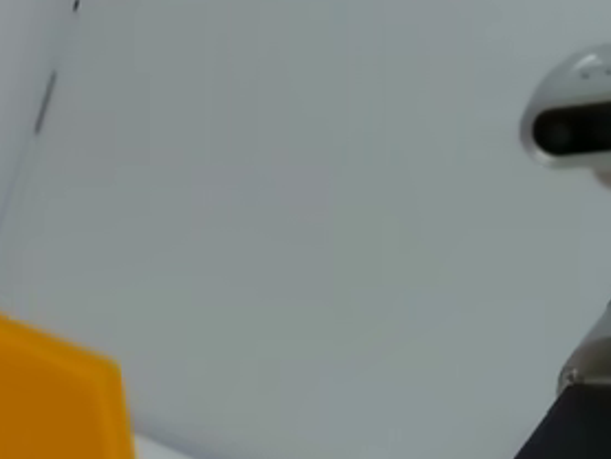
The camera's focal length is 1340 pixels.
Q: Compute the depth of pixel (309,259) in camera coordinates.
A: 32.8 inches
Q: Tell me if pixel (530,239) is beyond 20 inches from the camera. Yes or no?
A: yes
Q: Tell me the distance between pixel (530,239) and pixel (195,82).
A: 8.9 inches
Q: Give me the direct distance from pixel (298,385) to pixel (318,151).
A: 5.8 inches
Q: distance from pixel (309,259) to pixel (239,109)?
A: 4.1 inches
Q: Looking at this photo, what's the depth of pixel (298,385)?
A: 33.1 inches
